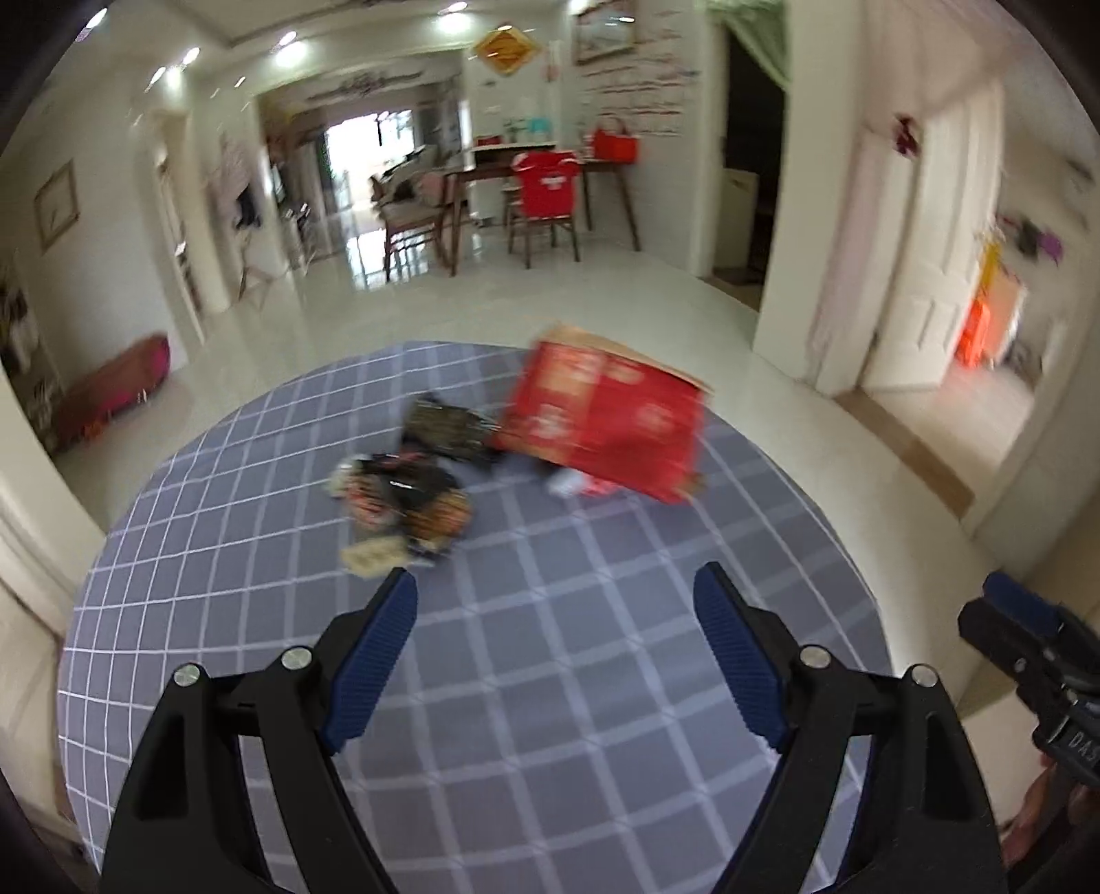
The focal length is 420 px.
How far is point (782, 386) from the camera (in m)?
1.577
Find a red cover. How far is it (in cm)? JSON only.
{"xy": [593, 408], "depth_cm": 22.7}
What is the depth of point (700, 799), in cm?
12.1
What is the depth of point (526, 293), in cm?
231.7
